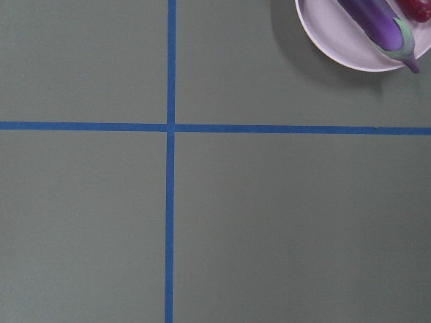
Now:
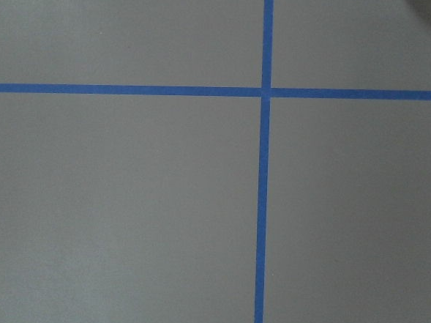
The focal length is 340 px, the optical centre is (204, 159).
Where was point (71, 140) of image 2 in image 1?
out of view
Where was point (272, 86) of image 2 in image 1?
[176, 122]
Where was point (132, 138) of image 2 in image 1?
[52, 169]
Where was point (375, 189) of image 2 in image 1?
[265, 207]
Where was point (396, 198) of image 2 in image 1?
[283, 214]
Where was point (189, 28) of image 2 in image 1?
[103, 72]
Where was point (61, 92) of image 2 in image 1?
out of view
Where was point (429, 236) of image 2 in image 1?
[310, 245]
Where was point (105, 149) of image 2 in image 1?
[27, 180]
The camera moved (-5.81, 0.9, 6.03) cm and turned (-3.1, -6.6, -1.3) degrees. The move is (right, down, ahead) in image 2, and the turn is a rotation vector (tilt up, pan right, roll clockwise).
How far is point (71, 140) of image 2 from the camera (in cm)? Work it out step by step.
Same point in image 1: out of view, so can't triangulate
Estimated depth ≈ 38.7 cm
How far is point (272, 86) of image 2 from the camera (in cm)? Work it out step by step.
Same point in image 1: (176, 122)
Lens distortion: small
Without the rotation = (176, 122) rotated by (3.1, 6.6, 1.3) degrees = (216, 103)
Disparity in x = 216 − 272 = -56 px
Pixels from centre = 216 − 204 = 12 px
Depth = (focal length × move right − pixels from centre × move ahead) / disparity = (340 × (-5.81) − 12 × 6.03) / (-56) = (-1975.4 − 72.36) / (-56) = -2047.76 / (-56) = 36.6 cm
